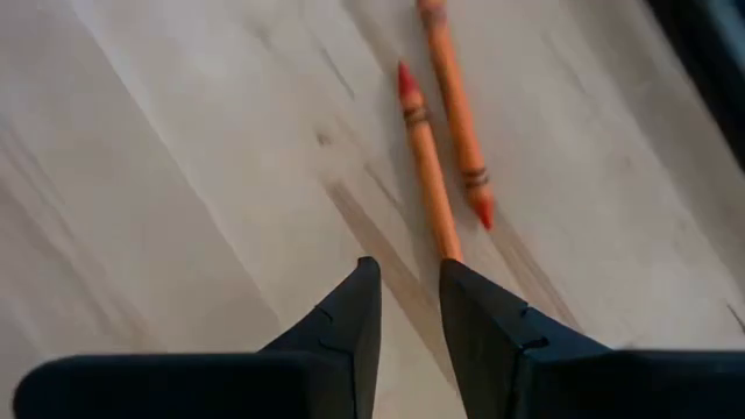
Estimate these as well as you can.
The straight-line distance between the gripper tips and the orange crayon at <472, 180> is 4.6 cm.
